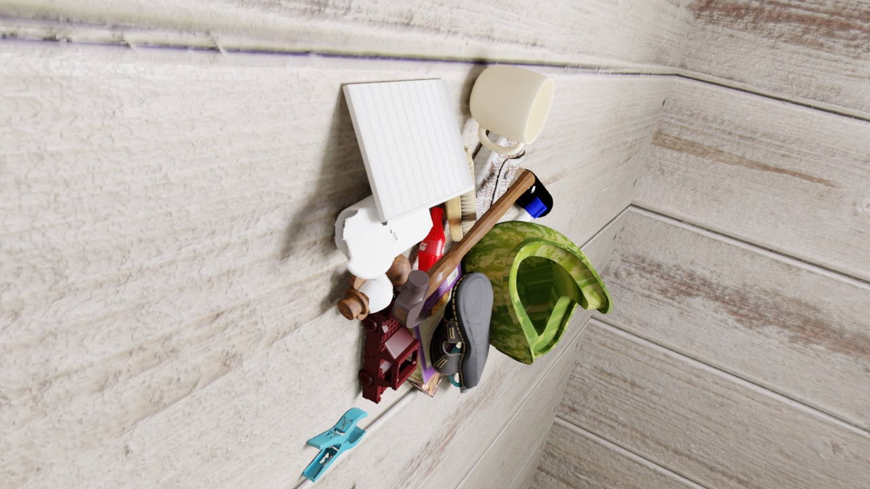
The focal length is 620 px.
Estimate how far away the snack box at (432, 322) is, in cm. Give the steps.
Edge pixels: (456, 267), (427, 385)
Physical size across the line of sight ≈ 18.9 cm
Apparent size = √((456 - 427)² + (385 - 267)²) = 122 px
Distance from the camera = focal length × physical size / apparent size = 620 × 18.9 / 122 = 96.0 cm
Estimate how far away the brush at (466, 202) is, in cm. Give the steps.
Edge pixels: (464, 147), (464, 233)
Physical size across the line of sight ≈ 12.3 cm
Apparent size = 233 - 147 = 86 px
Distance from the camera = focal length × physical size / apparent size = 620 × 12.3 / 86 = 88.7 cm
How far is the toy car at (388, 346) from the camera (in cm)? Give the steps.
Edge pixels: (385, 308), (378, 402)
Physical size across the line of sight ≈ 13.2 cm
Apparent size = √((385 - 378)² + (402 - 308)²) = 94 px
Distance from the camera = focal length × physical size / apparent size = 620 × 13.2 / 94 = 87.1 cm
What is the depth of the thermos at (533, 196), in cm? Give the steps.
Edge pixels: (538, 178), (517, 206)
Physical size across the line of sight ≈ 6.6 cm
Apparent size = √((538 - 517)² + (206 - 178)²) = 35 px
Distance from the camera = focal length × physical size / apparent size = 620 × 6.6 / 35 = 116.9 cm
